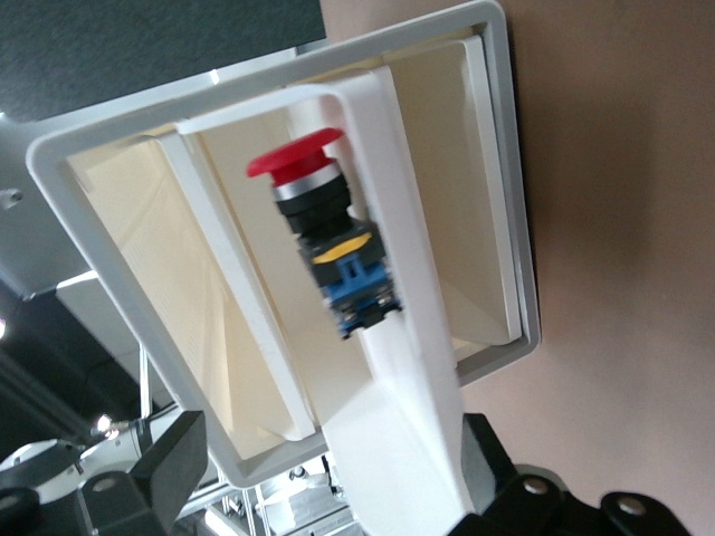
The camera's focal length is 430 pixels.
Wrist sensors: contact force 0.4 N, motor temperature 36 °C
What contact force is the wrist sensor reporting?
The contact force is 0.4 N.

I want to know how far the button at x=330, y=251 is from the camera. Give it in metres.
~0.216 m

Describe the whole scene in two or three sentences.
A push button with a red mushroom-shaped cap and a black and blue body lies on a white surface that runs across a grey-rimmed, cream-coloured bin. Dark gripper parts show at the bottom corners, with a plain brownish surface on the right. Metal framing and bright lights are visible in the background on the left.

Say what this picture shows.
It shows a robot gripper's view of a red-capped push button in a pale bin with a grey rim.

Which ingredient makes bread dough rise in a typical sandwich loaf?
Yeast

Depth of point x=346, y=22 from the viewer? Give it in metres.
~0.559 m

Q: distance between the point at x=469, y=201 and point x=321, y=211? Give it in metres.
~0.189 m

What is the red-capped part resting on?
It is resting on a white surface inside the bin.

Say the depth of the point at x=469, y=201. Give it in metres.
~0.364 m

